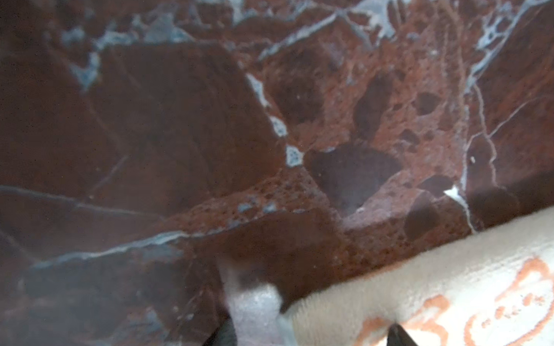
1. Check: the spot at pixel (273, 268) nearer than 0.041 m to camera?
No
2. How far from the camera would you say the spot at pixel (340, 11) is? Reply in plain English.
That's 0.071 m.
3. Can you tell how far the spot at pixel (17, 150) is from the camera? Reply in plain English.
Approximately 0.075 m.
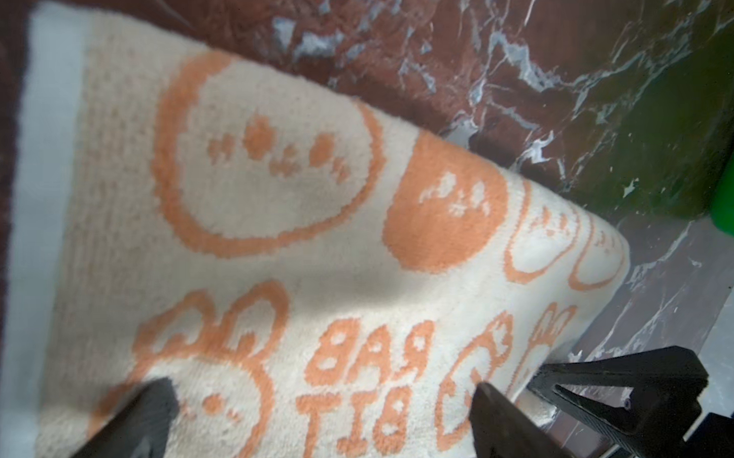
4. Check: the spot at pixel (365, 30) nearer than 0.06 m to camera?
No
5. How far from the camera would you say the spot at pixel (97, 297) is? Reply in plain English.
That's 0.070 m.
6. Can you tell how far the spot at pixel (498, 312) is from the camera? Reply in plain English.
Approximately 0.160 m.
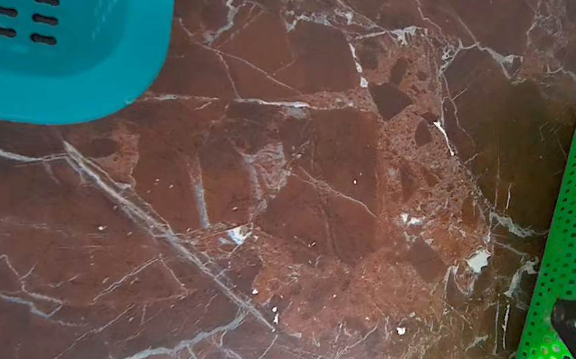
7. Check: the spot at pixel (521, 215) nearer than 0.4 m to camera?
Yes
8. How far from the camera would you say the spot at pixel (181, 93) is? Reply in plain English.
That's 0.280 m.
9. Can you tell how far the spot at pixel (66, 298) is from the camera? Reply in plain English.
Approximately 0.264 m.
